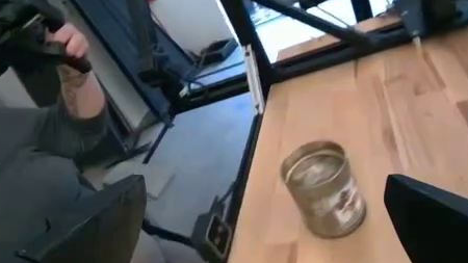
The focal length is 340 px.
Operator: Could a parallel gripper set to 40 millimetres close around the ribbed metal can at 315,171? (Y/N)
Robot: N
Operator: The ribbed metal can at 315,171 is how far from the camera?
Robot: 39.2 centimetres
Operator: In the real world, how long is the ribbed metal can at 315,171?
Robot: 11.4 centimetres
